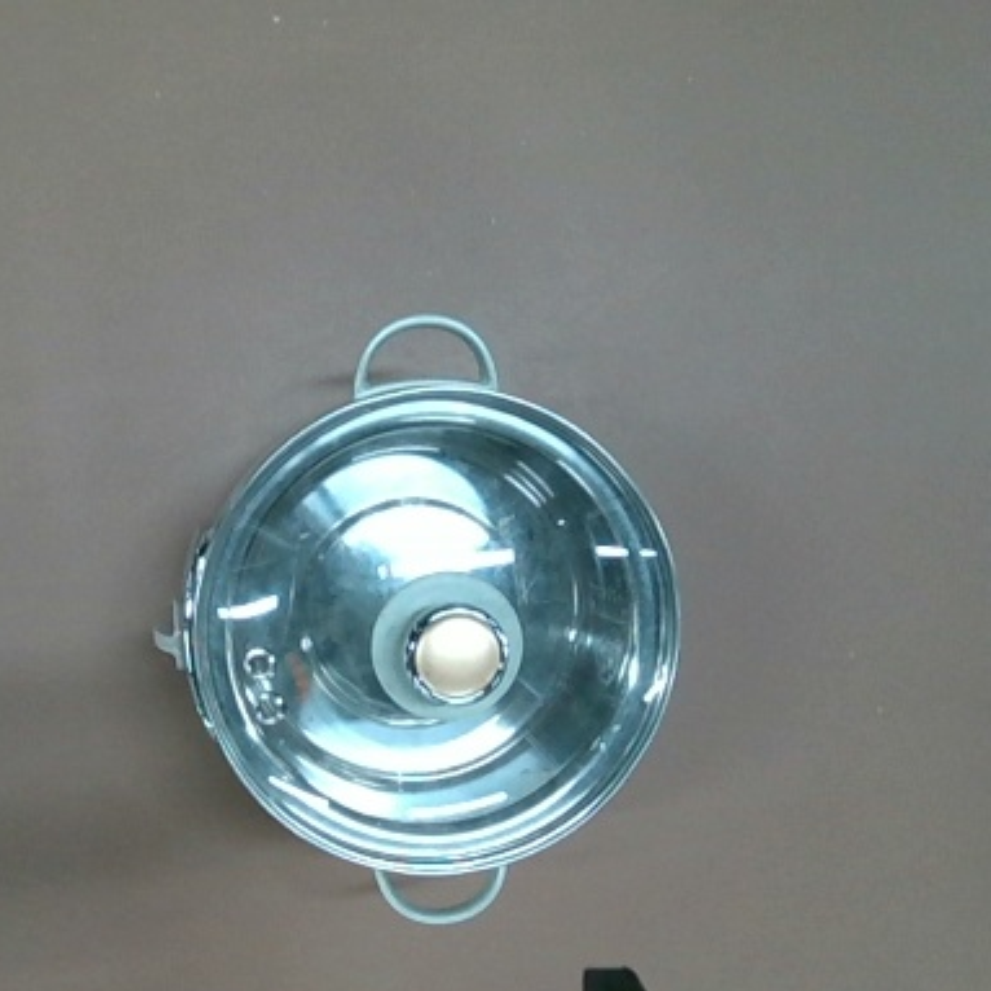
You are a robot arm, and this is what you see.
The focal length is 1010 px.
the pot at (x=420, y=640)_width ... 24.3cm
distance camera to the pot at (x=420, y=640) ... 44.1cm
